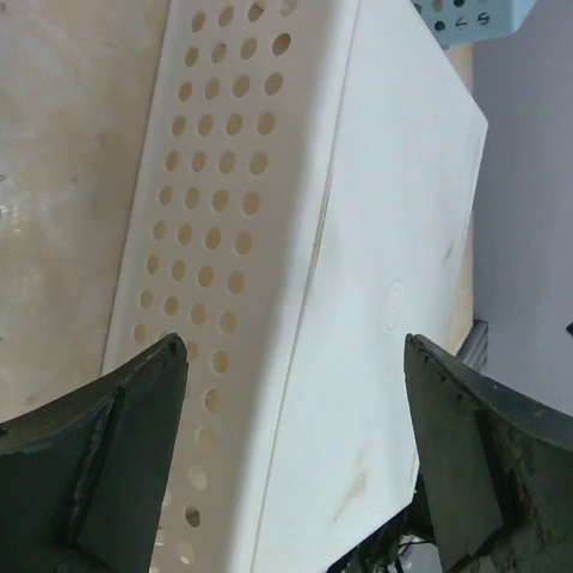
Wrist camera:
<question>Does moving the blue container @ (456, 23) to the image centre require increasing its x-coordinate?</question>
<answer>No.</answer>
<question>Want the blue container @ (456, 23) farther from the image centre? Push it from which side, left or right?</question>
<answer>Left.</answer>
